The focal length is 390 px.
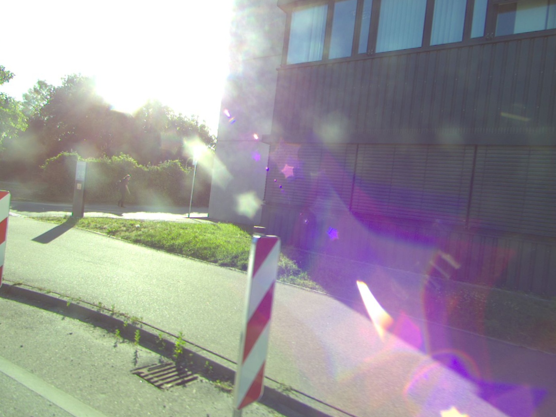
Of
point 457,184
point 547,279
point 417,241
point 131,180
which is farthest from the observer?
point 131,180

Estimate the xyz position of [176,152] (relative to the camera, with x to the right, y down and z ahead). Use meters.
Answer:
(-11.77, -6.31, 45.74)

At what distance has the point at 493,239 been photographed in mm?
7093

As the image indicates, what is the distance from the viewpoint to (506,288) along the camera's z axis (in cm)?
692

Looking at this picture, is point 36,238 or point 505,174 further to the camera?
point 36,238

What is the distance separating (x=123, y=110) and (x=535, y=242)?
59247mm

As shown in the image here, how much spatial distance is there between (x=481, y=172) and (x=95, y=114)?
194 ft

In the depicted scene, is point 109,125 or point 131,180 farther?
point 109,125

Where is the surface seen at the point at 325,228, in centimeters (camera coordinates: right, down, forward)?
(114, 46, 926)

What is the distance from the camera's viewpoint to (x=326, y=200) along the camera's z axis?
9.24m

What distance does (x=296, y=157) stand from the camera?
982 centimetres

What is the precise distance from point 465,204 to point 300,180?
3919 millimetres

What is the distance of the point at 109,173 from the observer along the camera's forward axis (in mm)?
23791

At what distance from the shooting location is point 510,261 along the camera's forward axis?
22.7 ft

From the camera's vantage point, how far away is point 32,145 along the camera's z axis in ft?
229

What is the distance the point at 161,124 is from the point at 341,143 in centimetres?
5400

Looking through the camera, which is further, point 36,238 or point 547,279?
point 36,238

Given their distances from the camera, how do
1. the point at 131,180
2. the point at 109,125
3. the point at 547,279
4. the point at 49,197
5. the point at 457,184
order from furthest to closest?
the point at 109,125 > the point at 131,180 > the point at 49,197 > the point at 457,184 > the point at 547,279

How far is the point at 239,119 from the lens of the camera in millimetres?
17407

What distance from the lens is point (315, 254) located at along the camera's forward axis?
8.81 metres

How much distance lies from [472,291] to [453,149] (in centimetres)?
268

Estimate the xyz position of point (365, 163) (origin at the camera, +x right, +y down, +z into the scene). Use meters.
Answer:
(1.98, -0.96, 8.66)

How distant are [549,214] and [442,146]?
2198 millimetres
